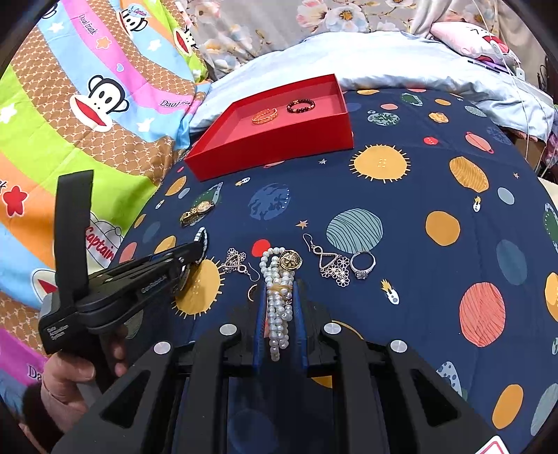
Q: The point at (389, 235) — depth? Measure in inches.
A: Its depth is about 6.4 in.
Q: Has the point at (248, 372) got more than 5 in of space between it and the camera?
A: no
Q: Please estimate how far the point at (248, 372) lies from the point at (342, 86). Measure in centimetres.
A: Roughly 48.6 cm.
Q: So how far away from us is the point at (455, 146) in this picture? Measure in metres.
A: Roughly 0.188 m.
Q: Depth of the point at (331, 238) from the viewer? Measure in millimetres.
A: Somewhere near 182 mm.
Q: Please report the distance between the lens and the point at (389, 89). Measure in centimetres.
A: Looks like 32.8 cm.
